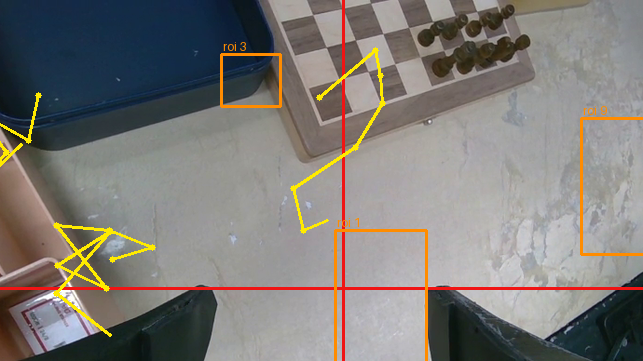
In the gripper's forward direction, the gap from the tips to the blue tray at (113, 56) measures twenty-two centimetres.
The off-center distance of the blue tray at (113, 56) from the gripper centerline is seventeen centimetres to the left.
